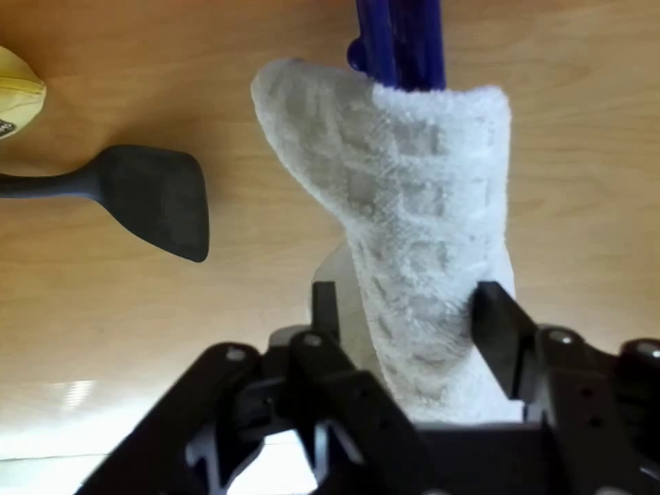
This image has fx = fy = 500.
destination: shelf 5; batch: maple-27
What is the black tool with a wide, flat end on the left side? A spatula
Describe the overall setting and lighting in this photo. A light brown surface with wood grain is seen from above, with a few household items on it. Bright light washes out the lower left, and dark mechanical parts reach in from the bottom edge.
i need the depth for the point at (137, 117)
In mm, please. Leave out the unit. 398
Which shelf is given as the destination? Shelf 5
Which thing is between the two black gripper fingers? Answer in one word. Cloth
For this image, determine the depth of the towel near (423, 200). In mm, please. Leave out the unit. 149
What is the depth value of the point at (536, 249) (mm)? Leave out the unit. 459
